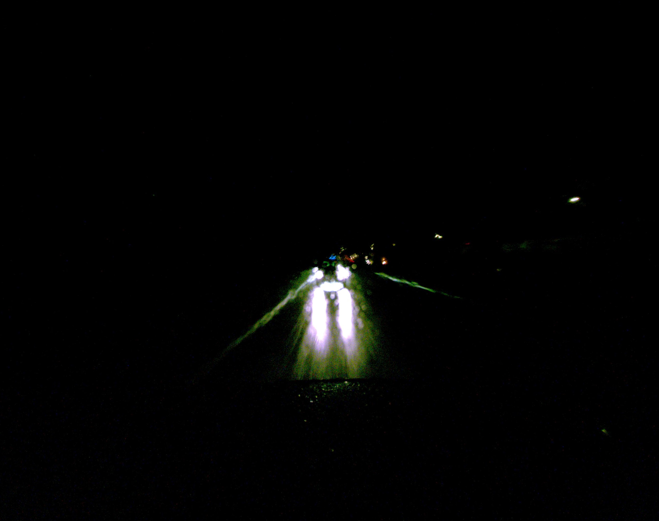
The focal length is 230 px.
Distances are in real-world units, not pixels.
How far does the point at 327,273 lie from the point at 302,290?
1.71 meters

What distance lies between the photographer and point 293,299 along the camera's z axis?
1002 cm

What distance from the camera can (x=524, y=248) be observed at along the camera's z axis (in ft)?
66.4

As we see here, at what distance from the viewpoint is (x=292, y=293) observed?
11.0 meters

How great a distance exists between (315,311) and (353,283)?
355 inches

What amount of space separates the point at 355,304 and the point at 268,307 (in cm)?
316

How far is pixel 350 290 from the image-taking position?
12527 millimetres

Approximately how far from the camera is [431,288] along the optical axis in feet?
39.2

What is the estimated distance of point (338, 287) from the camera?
12.9 meters

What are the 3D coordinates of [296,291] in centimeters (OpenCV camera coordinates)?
(-176, 146, 1201)

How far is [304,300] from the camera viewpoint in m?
9.80

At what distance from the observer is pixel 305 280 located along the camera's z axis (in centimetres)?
1703

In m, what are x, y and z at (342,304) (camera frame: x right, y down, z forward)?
(0.43, 1.58, 8.88)

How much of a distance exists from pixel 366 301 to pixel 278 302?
3.43m

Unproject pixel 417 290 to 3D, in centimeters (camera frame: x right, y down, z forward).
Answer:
(453, 143, 1208)

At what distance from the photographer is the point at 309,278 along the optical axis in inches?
767
